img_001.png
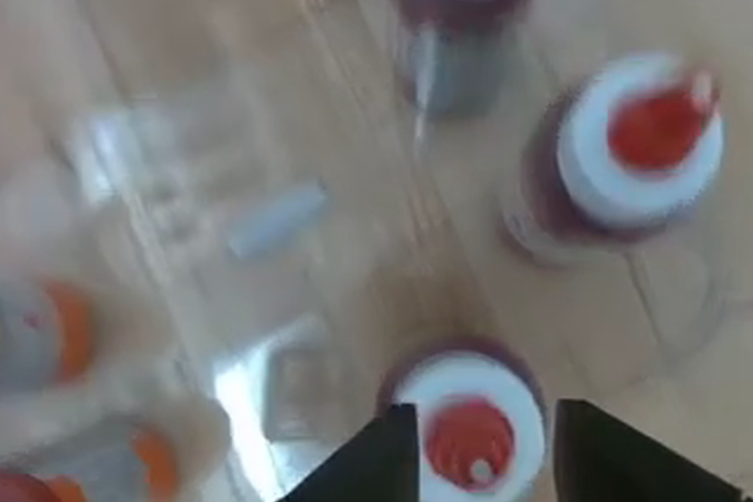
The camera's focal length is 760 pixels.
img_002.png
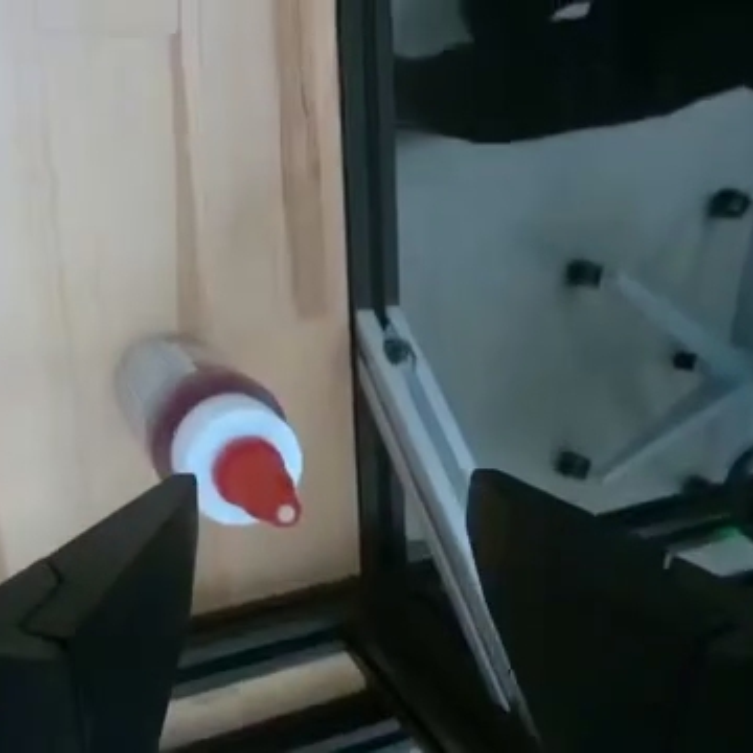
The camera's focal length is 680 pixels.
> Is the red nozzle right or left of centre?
left
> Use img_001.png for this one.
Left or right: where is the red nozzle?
right
